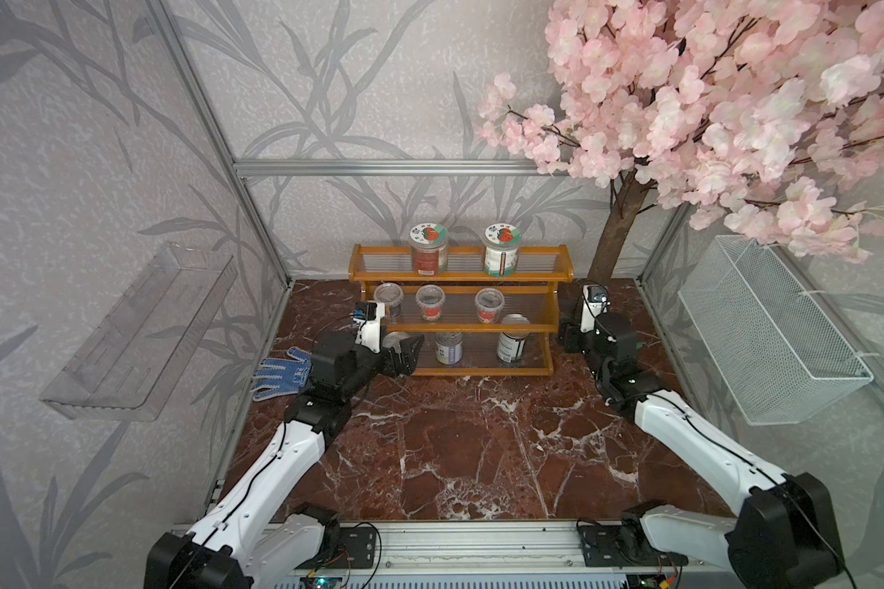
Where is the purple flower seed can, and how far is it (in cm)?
(449, 347), 95.7 cm
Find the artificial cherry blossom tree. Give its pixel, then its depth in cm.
(798, 118), 59.9 cm
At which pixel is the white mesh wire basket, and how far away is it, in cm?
(779, 348), 63.0 cm
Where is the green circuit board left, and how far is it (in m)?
(312, 586), 0.711 m
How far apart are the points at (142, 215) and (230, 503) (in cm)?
57.6
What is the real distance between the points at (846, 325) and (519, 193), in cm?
71.7
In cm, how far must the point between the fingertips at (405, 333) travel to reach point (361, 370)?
14.6
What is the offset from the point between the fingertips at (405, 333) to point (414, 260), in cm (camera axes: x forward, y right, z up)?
3.2, 1.6, 15.5
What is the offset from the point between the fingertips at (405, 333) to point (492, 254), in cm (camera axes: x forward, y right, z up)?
0.9, 18.0, 16.3
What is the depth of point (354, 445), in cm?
88.6
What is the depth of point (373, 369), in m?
0.678
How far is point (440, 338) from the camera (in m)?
0.963
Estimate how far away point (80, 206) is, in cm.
58.9
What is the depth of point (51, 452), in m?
0.548
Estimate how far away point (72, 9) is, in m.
0.573
